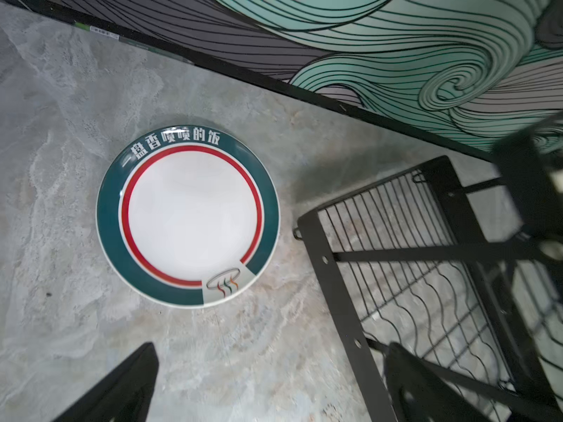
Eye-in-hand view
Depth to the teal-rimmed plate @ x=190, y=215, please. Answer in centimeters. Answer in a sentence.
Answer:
From the viewpoint of this photo, the teal-rimmed plate @ x=190, y=215 is 28.4 centimeters away.
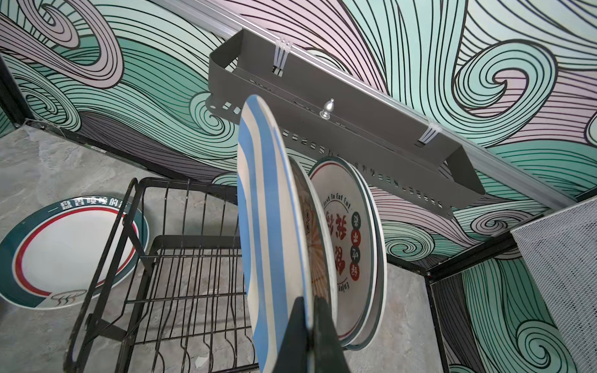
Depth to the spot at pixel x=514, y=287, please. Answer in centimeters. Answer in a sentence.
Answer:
From the viewpoint of this photo, the spot at pixel x=514, y=287 is 50.1 centimeters away.
